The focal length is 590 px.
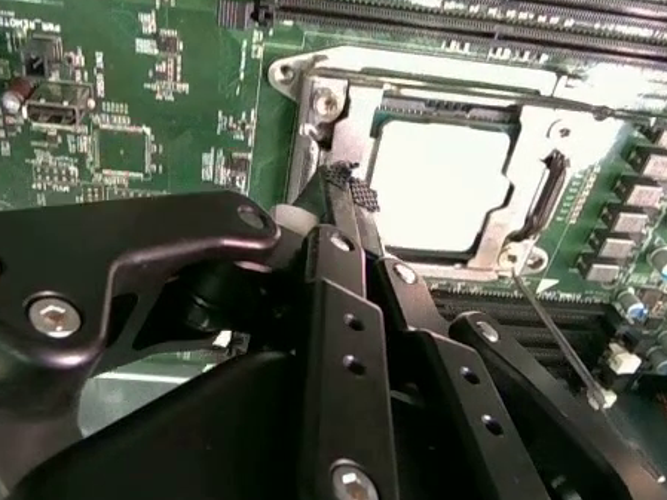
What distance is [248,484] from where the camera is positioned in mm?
69

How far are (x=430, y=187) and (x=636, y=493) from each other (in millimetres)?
104

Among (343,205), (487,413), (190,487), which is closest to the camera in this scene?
(190,487)

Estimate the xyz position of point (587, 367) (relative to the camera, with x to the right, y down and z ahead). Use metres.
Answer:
(0.097, 0.045, 0.233)

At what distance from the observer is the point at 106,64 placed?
0.510 feet

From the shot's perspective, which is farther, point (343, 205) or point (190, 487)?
point (343, 205)

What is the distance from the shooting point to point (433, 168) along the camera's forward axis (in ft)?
0.57

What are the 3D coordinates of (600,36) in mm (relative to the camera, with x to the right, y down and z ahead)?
(72, -58, 161)

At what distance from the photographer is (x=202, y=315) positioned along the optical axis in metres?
0.11

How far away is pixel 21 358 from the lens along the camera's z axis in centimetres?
6.4

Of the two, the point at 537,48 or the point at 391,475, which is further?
the point at 537,48

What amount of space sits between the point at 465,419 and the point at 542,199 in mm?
120

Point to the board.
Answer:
(118, 73)

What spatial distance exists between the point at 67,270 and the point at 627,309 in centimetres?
19.8

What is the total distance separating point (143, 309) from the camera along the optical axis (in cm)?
9.7

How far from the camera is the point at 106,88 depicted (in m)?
0.16

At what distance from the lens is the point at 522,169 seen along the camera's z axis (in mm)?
179

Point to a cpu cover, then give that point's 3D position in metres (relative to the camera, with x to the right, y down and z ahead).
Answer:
(415, 73), at (0.022, -0.049, 0.163)

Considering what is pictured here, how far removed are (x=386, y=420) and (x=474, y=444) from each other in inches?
0.51
